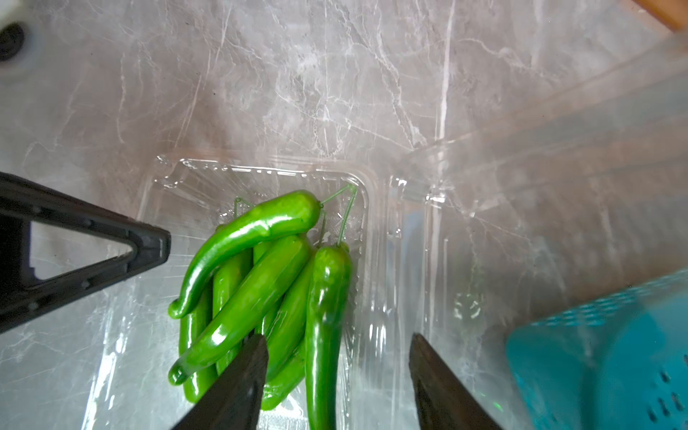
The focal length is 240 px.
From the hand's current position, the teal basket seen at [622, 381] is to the right.
